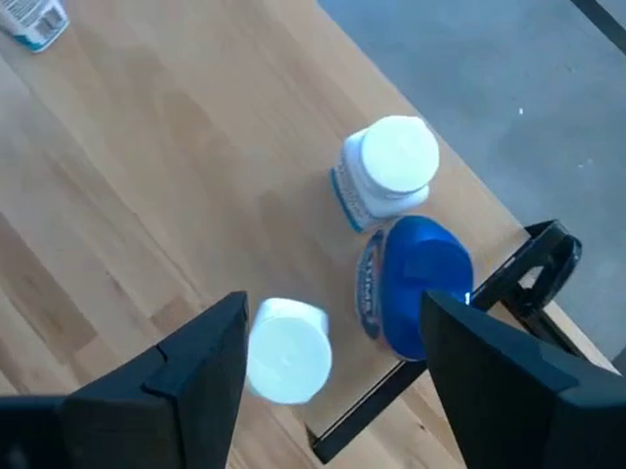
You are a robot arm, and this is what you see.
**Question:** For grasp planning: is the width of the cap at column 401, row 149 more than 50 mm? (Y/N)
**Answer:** N.

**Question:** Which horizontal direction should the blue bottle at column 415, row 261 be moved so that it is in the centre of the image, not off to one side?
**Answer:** Left.

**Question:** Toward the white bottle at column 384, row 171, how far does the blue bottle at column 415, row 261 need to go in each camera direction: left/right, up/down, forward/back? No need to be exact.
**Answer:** 12 mm left / 43 mm up / 11 mm forward.

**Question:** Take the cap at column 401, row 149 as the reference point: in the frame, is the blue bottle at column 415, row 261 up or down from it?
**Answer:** Down.

